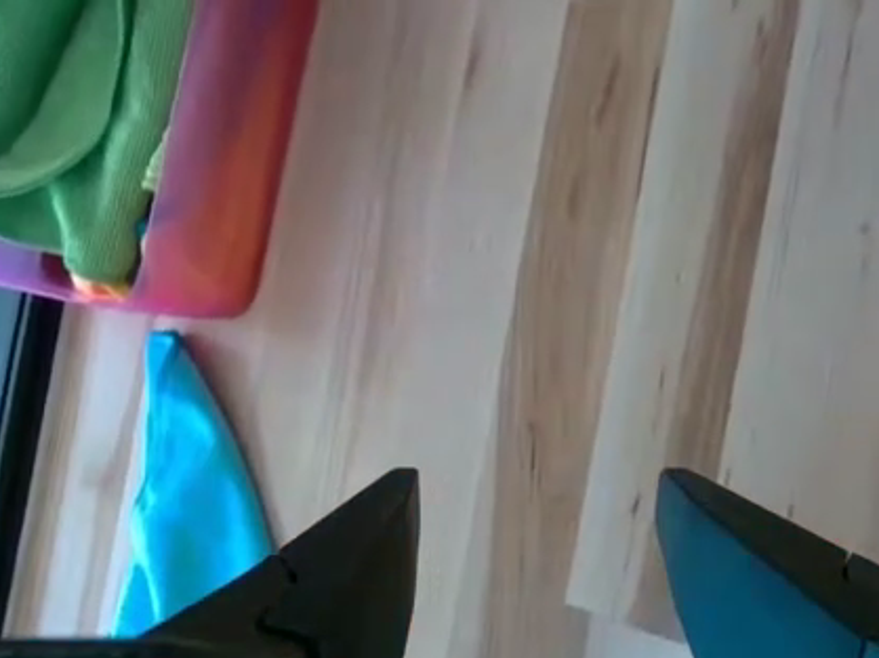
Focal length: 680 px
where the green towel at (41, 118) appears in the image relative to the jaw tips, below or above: above
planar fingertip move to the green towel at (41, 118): left 21.5 centimeters and up 6.5 centimeters
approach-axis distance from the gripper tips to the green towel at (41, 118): 23.5 centimeters
